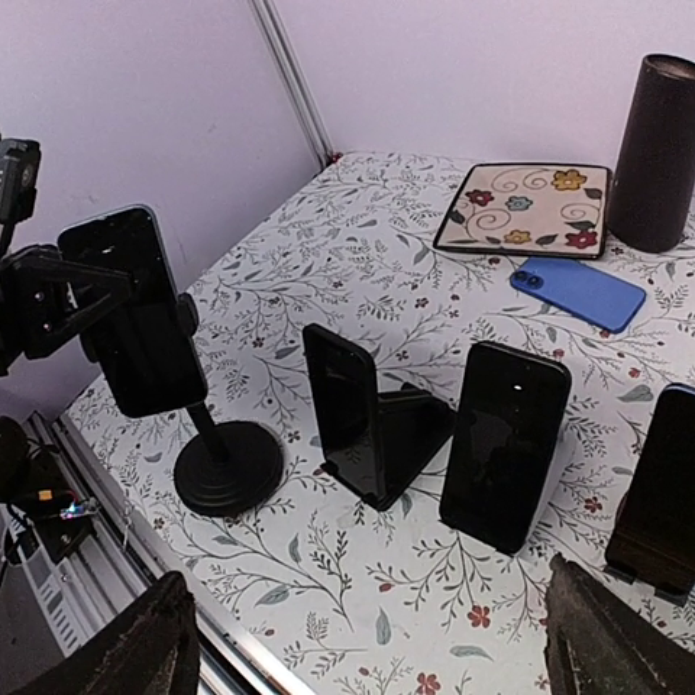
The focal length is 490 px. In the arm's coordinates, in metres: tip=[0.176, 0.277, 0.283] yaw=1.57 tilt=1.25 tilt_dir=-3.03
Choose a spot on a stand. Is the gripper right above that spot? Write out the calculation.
Stand: at (228, 469)
Where the gripper would land: (493, 687)
Error right in the image ≈ -0.221 m
Error up in the image ≈ 0.211 m
Image right, in the arm's axes = (cos(yaw), sin(yaw)) = (cos(1.57), sin(1.57)) = (0.001, 1.000)
Image up, in the arm's axes = (-sin(yaw), cos(yaw)) = (-1.000, 0.001)
Move = error right · image right + error up · image up = -0.221 · (0.001, 1.000) + 0.211 · (-1.000, 0.001) = (-0.211, -0.221) m
New position = tip + move = (0.176, 0.277) + (-0.211, -0.221) = (-0.035, 0.056) m
Distance to move = √((-0.211)² + (-0.221)²) = 0.306 m
Lined up (within 0.02 m)? 0.306 ≥ 0.02, so no
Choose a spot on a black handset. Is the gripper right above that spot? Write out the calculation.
Black handset: at (141, 346)
Where the gripper would land: (493, 687)
Error right in the image ≈ -0.183 m
Error up in the image ≈ 0.195 m
Image right, in the arm's axes = (cos(yaw), sin(yaw)) = (cos(1.57), sin(1.57)) = (0.001, 1.000)
Image up, in the arm's axes = (-sin(yaw), cos(yaw)) = (-1.000, 0.001)
Move = error right · image right + error up · image up = -0.183 · (0.001, 1.000) + 0.195 · (-1.000, 0.001) = (-0.195, -0.183) m
New position = tip + move = (0.176, 0.277) + (-0.195, -0.183) = (-0.019, 0.094) m
Distance to move = √((-0.195)² + (-0.183)²) = 0.267 m
Lined up (within 0.02 m)? 0.267 ≥ 0.02, so no
